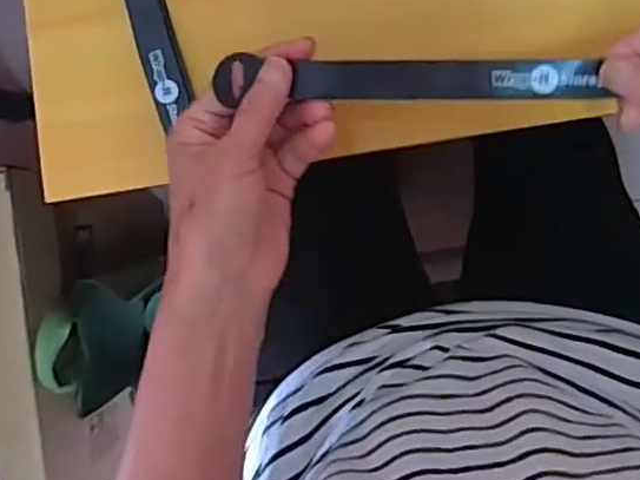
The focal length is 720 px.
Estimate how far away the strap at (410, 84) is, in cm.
35.2
